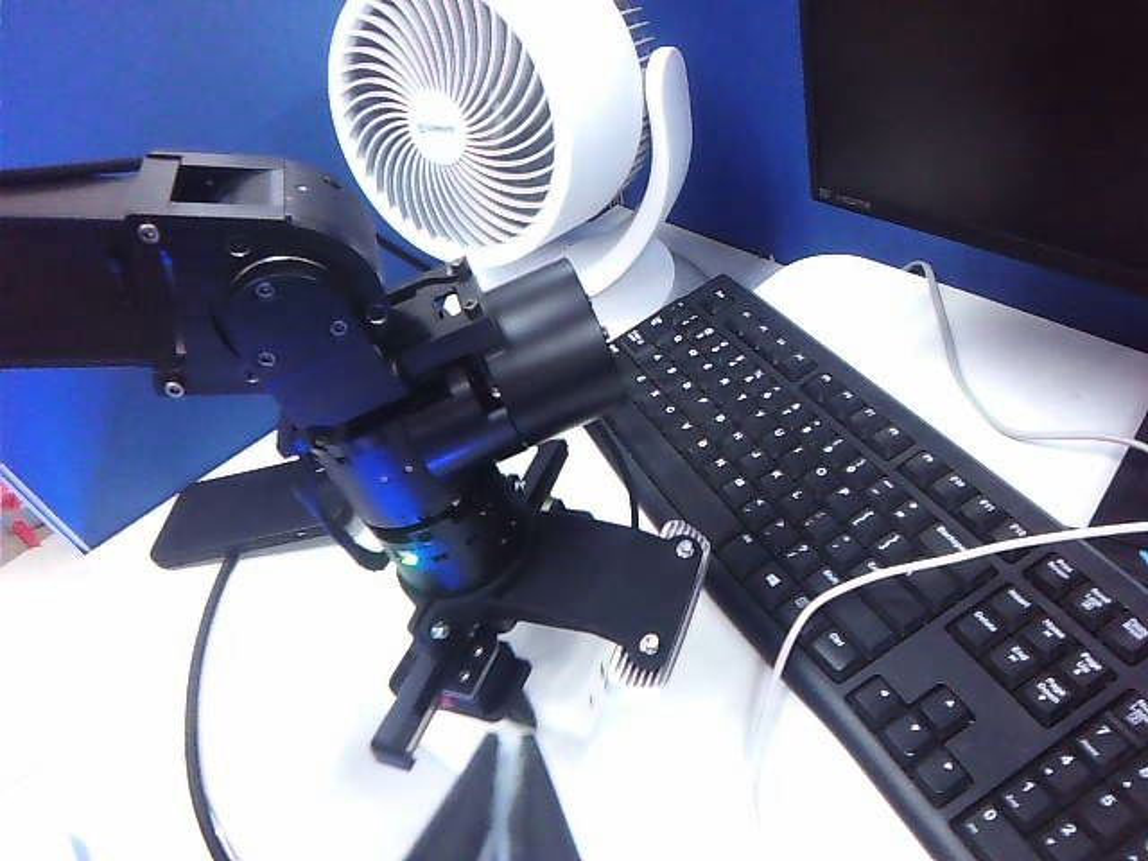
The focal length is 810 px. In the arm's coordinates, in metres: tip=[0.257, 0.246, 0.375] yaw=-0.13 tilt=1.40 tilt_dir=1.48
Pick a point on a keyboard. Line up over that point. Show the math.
Keyboard: pixel (863, 521)
Going straight down, the gripper lands: below the picture
Offset right in the picture ≈ 0.099 m
Offset up in the picture ≈ 0.241 m
Picture right, in the arm's axes = (cos(yaw), sin(yaw)) = (cos(-0.13), sin(-0.13)) = (0.992, -0.130)
Picture up, in the arm's axes = (-sin(yaw), cos(yaw)) = (0.130, 0.992)
Move = offset right × picture right + offset up × picture up = 0.099 × (0.992, -0.130) + 0.241 × (0.130, 0.992) = (0.130, 0.226) m
New position = tip + move = (0.257, 0.246) + (0.130, 0.226) = (0.387, 0.472) m
Distance to move = √(0.130² + 0.226²) = 0.261 m
Lined up already (within 0.02 m)? 0.261 ≥ 0.02, so no
